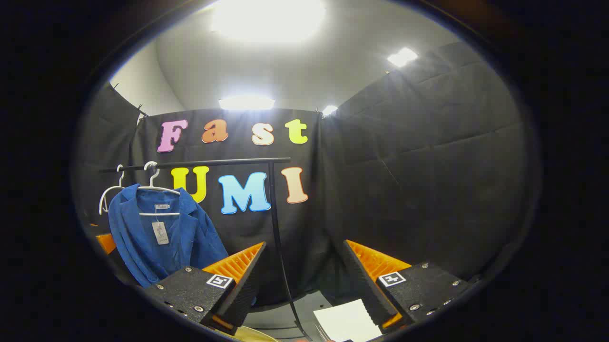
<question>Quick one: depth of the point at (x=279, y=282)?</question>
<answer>It's roughly 36.8 inches from the lens.</answer>
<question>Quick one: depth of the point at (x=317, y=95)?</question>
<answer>It's roughly 99.0 inches from the lens.</answer>
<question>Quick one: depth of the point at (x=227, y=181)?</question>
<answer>It's roughly 39.4 inches from the lens.</answer>
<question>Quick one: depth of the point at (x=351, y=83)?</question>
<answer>It's roughly 83.8 inches from the lens.</answer>
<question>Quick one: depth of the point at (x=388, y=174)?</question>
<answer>It's roughly 27.3 inches from the lens.</answer>
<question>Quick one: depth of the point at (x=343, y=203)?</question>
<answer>It's roughly 40.0 inches from the lens.</answer>
